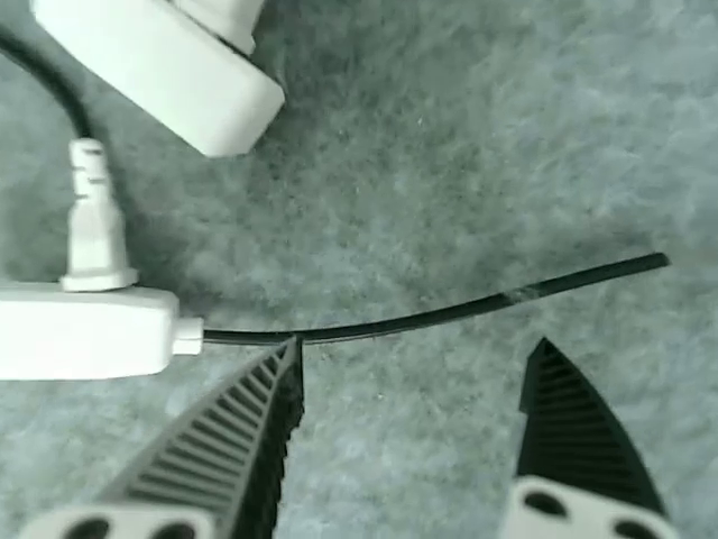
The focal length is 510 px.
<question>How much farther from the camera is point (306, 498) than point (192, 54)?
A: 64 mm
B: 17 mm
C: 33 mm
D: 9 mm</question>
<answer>A</answer>
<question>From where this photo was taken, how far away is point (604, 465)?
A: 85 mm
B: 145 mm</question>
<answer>A</answer>
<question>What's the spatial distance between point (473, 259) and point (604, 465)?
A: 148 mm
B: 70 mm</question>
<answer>B</answer>
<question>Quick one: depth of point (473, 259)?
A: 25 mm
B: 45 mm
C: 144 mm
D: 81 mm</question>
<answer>C</answer>
